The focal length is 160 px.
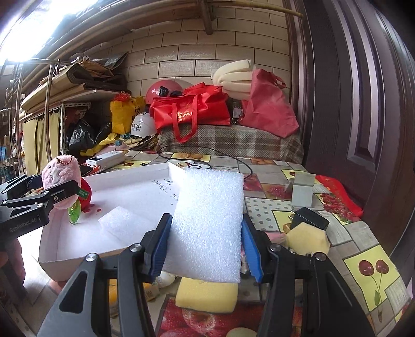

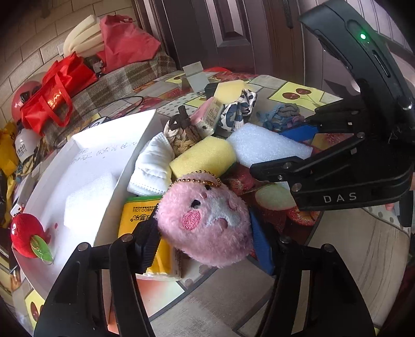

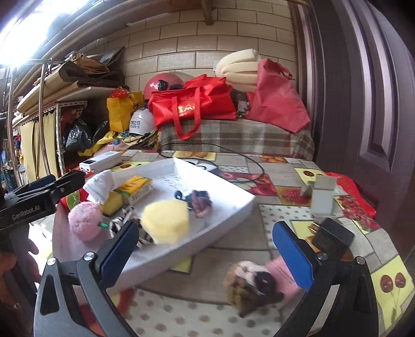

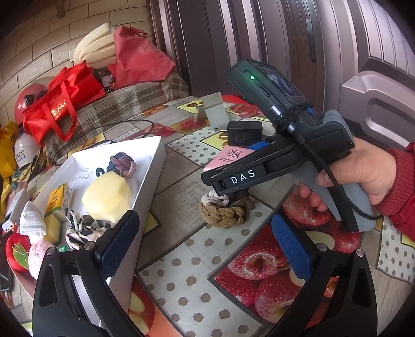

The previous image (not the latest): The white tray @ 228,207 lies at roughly 11.1 in from the camera.
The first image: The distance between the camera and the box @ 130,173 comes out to 14.3 in.
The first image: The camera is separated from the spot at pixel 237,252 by 3.5 in.
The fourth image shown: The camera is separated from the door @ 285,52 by 16.4 in.
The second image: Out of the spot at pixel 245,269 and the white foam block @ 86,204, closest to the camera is the spot at pixel 245,269.
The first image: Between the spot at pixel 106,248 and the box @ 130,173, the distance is 8.6 in.
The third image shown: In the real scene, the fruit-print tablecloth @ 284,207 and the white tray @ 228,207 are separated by 4.8 in, point to point.
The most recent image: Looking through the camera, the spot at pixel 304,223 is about 5.7 in away.
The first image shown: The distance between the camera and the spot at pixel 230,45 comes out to 32.7 in.
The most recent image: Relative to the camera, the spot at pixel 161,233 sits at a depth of 6.4 in.
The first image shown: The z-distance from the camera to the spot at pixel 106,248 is 7.0 in.
